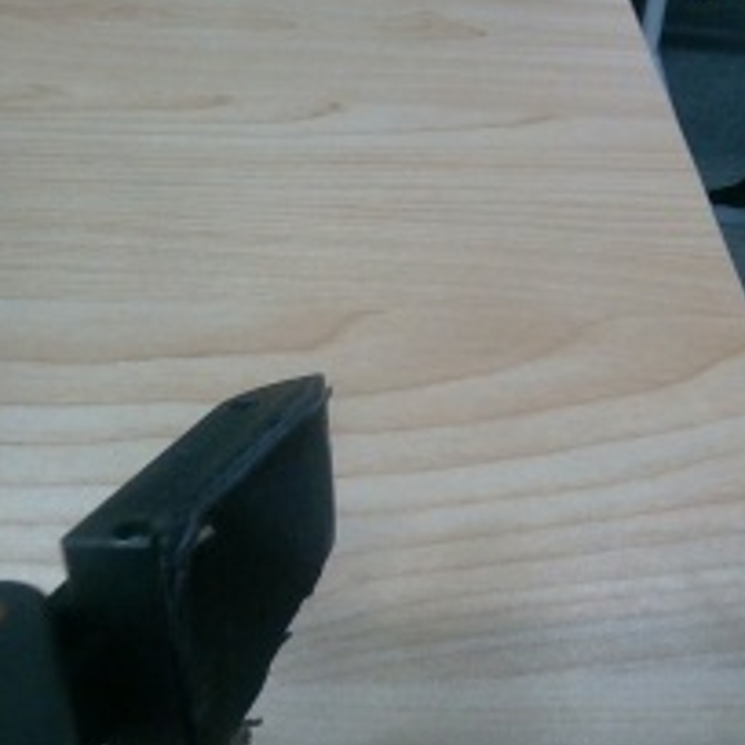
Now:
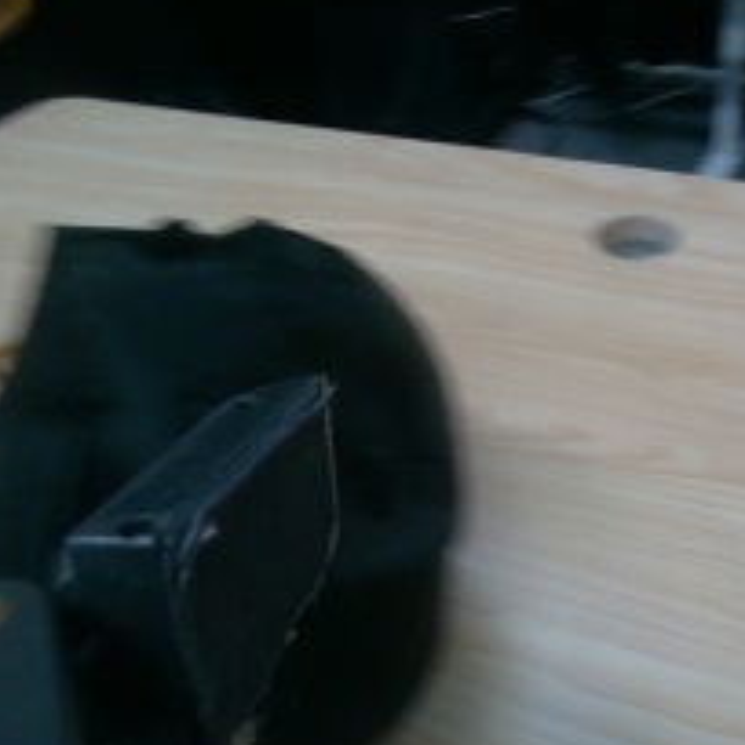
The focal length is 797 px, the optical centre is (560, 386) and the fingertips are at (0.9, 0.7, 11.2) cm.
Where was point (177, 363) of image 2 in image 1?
out of view
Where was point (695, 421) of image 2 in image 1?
[103, 59]
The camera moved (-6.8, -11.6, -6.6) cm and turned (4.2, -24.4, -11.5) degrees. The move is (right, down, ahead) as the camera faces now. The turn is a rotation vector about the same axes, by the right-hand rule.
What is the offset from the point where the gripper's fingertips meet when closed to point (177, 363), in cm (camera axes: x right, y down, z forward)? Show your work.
In image 1: out of view, so can't triangulate
Estimated depth ≈ 19.0 cm
Right of the camera = (x - centre x) * depth / focal length = (177 - 560) * 19.0 / 797 = -9.1 cm
Down from the camera = (y - centre y) * depth / focal length = (363 - 386) * 19.0 / 797 = -0.5 cm
From the fingertips = (right, down, depth) - fingertips = (-9.1, -0.5, 19.0) - (0.9, 0.7, 11.2) = (-10.0, -1.2, 7.8) cm
Would the fingertips close on that exact spot? no
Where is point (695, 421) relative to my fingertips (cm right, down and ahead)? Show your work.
In image 1: (103, 59)
Lens distortion: small
Corrected for the turn = (103, 59) rotated by (-4.2, 24.4, 11.5) degrees = (544, 117)
Shift in y = 117 - 421 = -304 px
Pixels from centre = 117 - 386 = -269 px
Depth = (focal length * move down - pixels from centre * move ahead) / shift = (797 * (-11.6) - (-269) * (-6.6)) / (-304) = (-9245.2 - 1775.4) / (-304) = -11020.6 / (-304) = 36.3 cm
Right of the camera = (x - centre x) * depth / focal length = (695 - 560) * 36.3 / 797 = 6.1 cm
Down from the camera = (y - centre y) * depth / focal length = (421 - 386) * 36.3 / 797 = 1.6 cm
From the fingertips = (right, down, depth) - fingertips = (6.1, 1.6, 36.3) - (0.9, 0.7, 11.2) = (5.2, 0.9, 25.1) cm
Would the fingertips close on that exact spot? no
